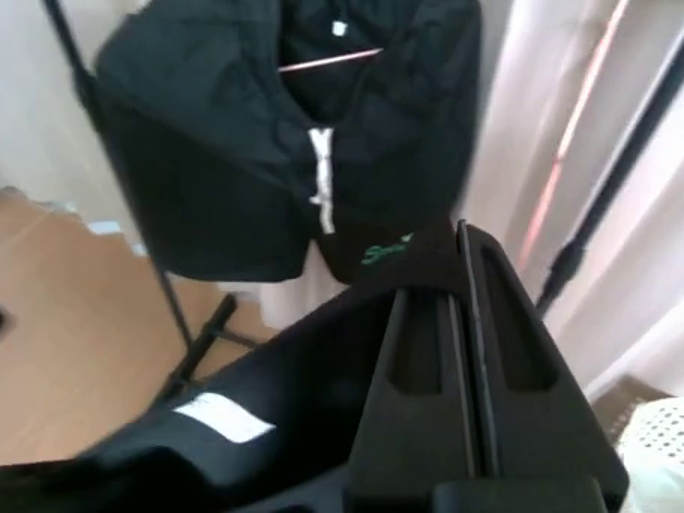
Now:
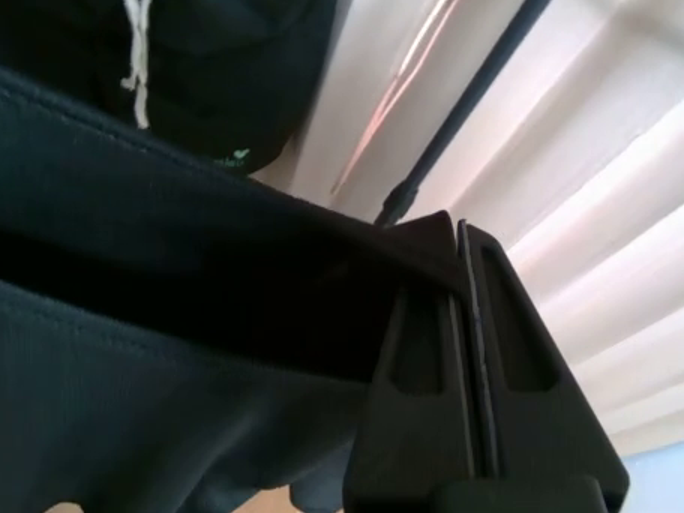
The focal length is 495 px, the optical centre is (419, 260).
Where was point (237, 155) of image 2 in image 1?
[404, 239]
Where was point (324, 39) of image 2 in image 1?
[472, 123]
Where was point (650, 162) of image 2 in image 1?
out of view
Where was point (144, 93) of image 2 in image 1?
[329, 205]
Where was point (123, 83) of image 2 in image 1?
[311, 199]
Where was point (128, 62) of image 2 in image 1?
[315, 184]
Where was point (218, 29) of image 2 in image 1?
[381, 138]
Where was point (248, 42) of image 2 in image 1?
[406, 143]
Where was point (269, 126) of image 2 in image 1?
[431, 210]
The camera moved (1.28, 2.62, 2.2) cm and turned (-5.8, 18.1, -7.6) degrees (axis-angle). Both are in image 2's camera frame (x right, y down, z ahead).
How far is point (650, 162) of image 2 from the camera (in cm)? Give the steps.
Match in image 1: out of view, so can't triangulate
Depth by eye ≈ 77.1 cm
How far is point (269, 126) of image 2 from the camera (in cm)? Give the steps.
Match in image 1: (431, 210)
Lens distortion: small
With the camera's turn undone = (431, 210) rotated by (5.8, -18.1, 7.6) degrees = (280, 147)
Disparity in y = 147 - 126 = 21 px
Pixels from centre = 147 - 260 = -113 px
Depth = (focal length * move down - pixels from centre * move ahead) / disparity = (495 * 2.62 - (-113) * 2.2) / 21 = (1296.9 - (-248.6)) / 21 = 1545.5 / 21 = 73.6 cm
